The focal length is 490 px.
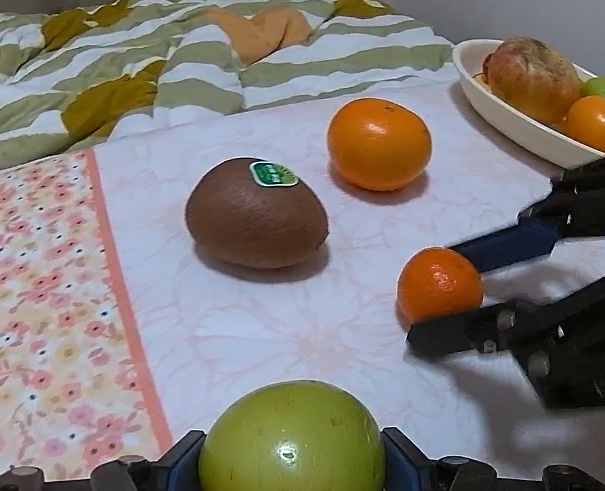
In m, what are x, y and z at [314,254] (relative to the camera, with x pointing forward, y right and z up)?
(0.237, 0.006, -0.004)

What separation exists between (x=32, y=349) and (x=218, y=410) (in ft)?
0.290

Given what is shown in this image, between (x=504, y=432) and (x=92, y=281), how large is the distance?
19.4 centimetres

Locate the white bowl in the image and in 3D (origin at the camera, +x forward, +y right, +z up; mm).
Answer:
(512, 119), at (308, 142, 91)

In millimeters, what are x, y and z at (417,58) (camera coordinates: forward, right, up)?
(872, 216, 362)

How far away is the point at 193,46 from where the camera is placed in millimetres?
749

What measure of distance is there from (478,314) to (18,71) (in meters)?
0.985

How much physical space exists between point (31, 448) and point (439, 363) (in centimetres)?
17.0

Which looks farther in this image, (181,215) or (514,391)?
(181,215)

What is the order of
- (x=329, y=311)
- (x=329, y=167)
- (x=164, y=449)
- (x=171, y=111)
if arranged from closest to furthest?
(x=164, y=449), (x=329, y=311), (x=329, y=167), (x=171, y=111)

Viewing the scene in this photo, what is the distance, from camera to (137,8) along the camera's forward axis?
3.287 feet

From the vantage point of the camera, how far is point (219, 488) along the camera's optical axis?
0.117 metres

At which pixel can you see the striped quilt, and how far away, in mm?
(98,70), 770 mm

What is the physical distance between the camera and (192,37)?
77.7 centimetres

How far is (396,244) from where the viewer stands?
0.247m

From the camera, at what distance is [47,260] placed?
224 mm

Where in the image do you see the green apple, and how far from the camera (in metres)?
(292, 473), 0.112 metres

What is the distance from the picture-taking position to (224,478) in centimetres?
11.7

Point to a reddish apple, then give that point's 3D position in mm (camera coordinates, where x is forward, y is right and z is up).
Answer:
(535, 77), at (313, 165, 128)

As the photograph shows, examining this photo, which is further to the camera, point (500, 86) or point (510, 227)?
point (500, 86)

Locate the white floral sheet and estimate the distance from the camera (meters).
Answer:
(295, 326), 0.206 meters

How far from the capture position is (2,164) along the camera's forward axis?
58.0cm
